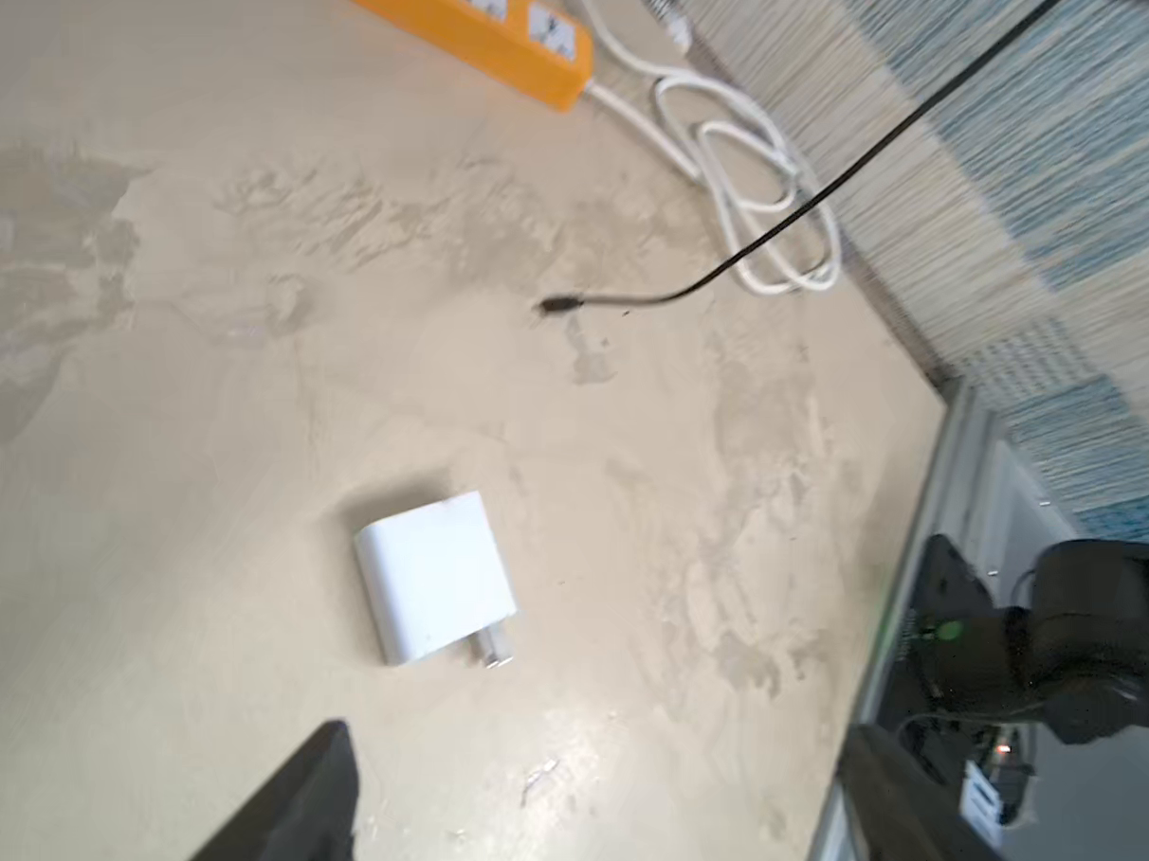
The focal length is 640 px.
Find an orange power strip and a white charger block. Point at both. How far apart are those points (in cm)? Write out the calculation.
Orange power strip: at (466, 8), depth ≈ 38.7 cm
White charger block: at (435, 577), depth ≈ 25.5 cm
Offset in the image plane ≈ 28.8 cm
Depth offset = 38.7 - 25.5 = 13.2 cm
Total distance = sqrt(offset in the image plane^2 + depth offset^2) = sqrt(28.8^2 + 13.2^2) = 31.7 cm
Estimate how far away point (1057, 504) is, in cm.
64.7
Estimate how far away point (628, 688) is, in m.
0.310
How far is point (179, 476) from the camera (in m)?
0.238
